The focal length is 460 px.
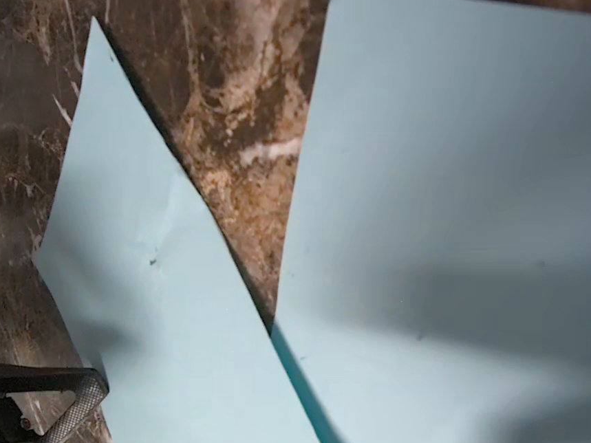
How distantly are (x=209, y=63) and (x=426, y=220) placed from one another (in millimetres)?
85

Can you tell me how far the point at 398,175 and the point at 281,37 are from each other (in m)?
0.049

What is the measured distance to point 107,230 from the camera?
211mm

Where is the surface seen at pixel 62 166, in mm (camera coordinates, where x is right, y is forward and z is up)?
(-115, 238, 24)

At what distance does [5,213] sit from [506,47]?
323mm

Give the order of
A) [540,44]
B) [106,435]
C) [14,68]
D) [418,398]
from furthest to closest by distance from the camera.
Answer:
[14,68] → [106,435] → [418,398] → [540,44]

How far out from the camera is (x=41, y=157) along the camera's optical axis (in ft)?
0.834

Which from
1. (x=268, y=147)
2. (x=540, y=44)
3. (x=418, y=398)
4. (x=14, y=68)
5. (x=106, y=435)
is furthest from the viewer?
(x=14, y=68)

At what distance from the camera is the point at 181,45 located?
15.7 centimetres

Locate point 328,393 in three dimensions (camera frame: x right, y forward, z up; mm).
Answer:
(9, 126, -45)

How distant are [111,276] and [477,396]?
171 mm

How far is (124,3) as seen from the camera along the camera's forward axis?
0.587 feet

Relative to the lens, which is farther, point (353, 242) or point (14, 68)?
point (14, 68)

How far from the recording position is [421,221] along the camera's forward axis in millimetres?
101

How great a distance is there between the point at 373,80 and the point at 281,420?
0.318 feet

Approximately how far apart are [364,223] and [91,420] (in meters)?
0.219

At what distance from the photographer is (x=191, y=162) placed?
161 millimetres

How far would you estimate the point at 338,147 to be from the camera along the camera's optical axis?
4.54 inches

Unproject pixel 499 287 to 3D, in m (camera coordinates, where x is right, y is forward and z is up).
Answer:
(0.041, 0.090, -0.013)

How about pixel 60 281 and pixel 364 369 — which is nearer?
pixel 364 369

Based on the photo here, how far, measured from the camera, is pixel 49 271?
0.877 ft

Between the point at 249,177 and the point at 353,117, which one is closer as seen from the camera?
the point at 353,117

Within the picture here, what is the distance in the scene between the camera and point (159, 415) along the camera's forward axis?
19.6cm
